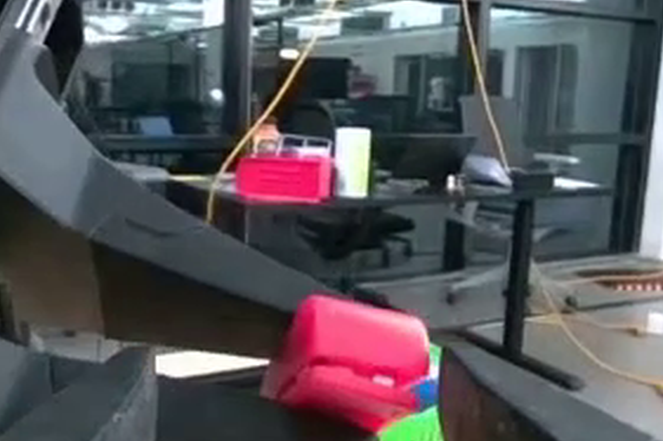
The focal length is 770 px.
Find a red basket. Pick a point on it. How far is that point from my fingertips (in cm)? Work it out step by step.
Where the fingertips would meet: at (313, 379), depth ≈ 10.9 cm
Red basket: at (277, 175), depth ≈ 267.8 cm
Forward = object depth - fingertip depth = 267.8 - 10.9 = 256.9 cm
Right of the fingertips ≈ 12.3 cm
Down from the fingertips ≈ -27.5 cm
Distance = √(forward² + right² + down²) = √(256.9² + 12.3² + (-27.5)²) = 258.7 cm
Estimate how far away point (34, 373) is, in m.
0.12
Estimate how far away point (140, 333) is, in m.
0.14
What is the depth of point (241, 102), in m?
3.80
